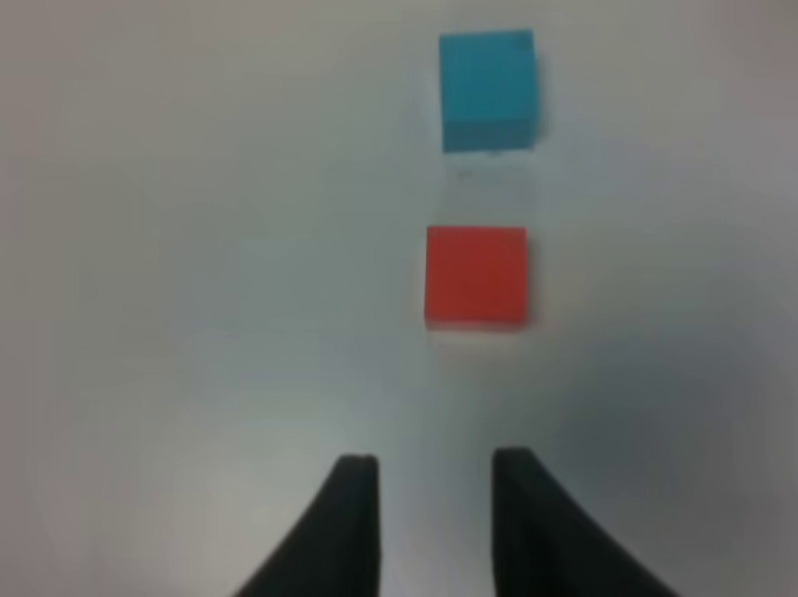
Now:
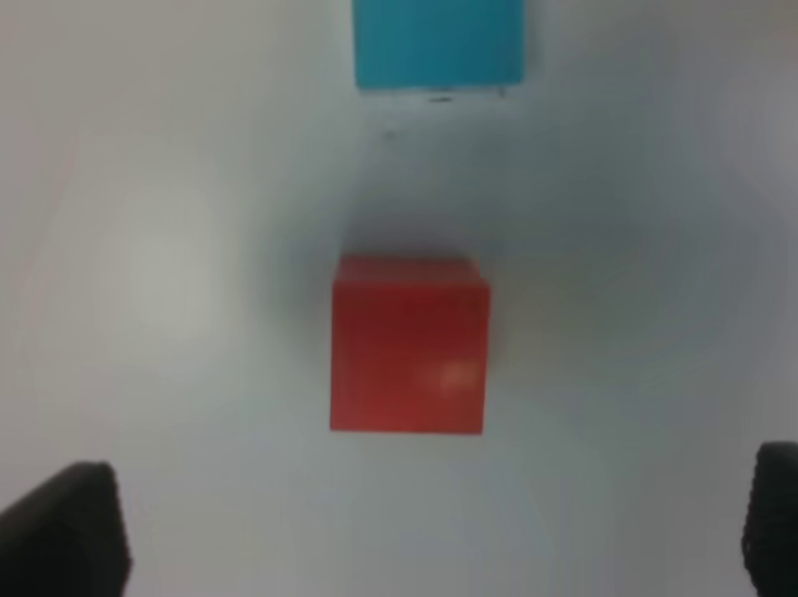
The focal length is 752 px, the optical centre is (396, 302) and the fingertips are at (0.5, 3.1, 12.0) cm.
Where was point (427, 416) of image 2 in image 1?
[487, 306]
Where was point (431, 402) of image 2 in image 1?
[490, 295]
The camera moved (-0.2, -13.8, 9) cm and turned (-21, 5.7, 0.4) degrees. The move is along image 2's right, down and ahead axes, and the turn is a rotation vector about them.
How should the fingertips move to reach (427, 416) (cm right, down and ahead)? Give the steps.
Match in image 1: (487, 306)
Lens distortion: small
Corrected for the turn = (487, 306) rotated by (21, -5.7, -0.4) degrees = (414, 18)
Disparity in y = 18 - 416 = -398 px
Pixels from centre = 18 - 302 = -284 px
Depth = (focal length * move down - pixels from centre * move ahead) / disparity = (752 * (-13.8) - (-284) * 9) / (-398) = (-10377.6 - (-2556)) / (-398) = -7821.6 / (-398) = 19.7 cm
Right of the camera = (x - centre x) * depth / focal length = (427 - 396) * 19.7 / 752 = 0.8 cm
Down from the camera = (y - centre y) * depth / focal length = (416 - 302) * 19.7 / 752 = 3.0 cm
Offset = (right, down, depth) - fingertips = (0.8, 3.0, 19.7) - (0.5, 3.1, 12.0) = (0.3, -0.1, 7.7) cm
Would closing now pinch that exact spot? no
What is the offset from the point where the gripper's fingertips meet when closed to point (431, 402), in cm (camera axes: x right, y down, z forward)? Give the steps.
Match in image 1: (490, 295)
Lens distortion: small
Corrected for the turn = (490, 295) rotated by (21, -5.7, -0.4) degrees = (417, 6)
Disparity in y = 6 - 402 = -396 px
Pixels from centre = 6 - 302 = -296 px
Depth = (focal length * move down - pixels from centre * move ahead) / disparity = (752 * (-13.8) - (-296) * 9) / (-396) = (-10377.6 - (-2664)) / (-396) = -7713.6 / (-396) = 19.5 cm
Right of the camera = (x - centre x) * depth / focal length = (431 - 396) * 19.5 / 752 = 0.9 cm
Down from the camera = (y - centre y) * depth / focal length = (402 - 302) * 19.5 / 752 = 2.6 cm
Offset = (right, down, depth) - fingertips = (0.9, 2.6, 19.5) - (0.5, 3.1, 12.0) = (0.4, -0.5, 7.5) cm
Would closing now pinch that exact spot? no
